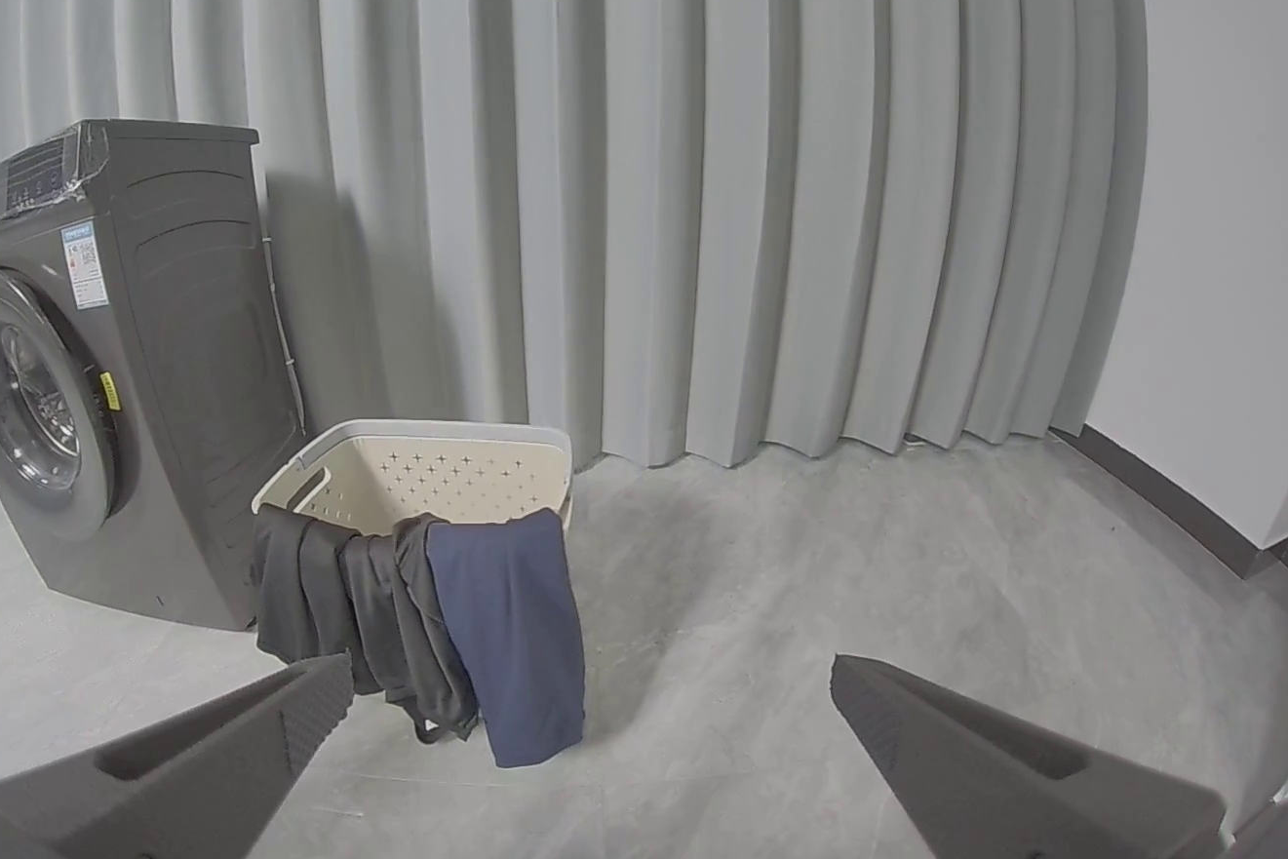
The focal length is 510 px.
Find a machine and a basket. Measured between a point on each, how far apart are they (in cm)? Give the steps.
Machine: pixel (120, 280), depth ≈ 50.7 cm
Basket: pixel (368, 472), depth ≈ 76.1 cm
Difference in the image plane ≈ 37.3 cm
Depth difference = 76.1 − 50.7 = 25.4 cm
Distance = √(difference in the image plane² + depth difference²) = √(37.3² + 25.4²) = 45.1 cm
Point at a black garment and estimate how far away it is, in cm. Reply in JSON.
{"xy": [348, 592], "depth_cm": 50.0}
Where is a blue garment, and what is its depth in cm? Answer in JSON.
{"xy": [504, 587], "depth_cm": 46.8}
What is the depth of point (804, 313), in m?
1.13
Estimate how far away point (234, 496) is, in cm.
75.2
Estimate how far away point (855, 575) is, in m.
0.87
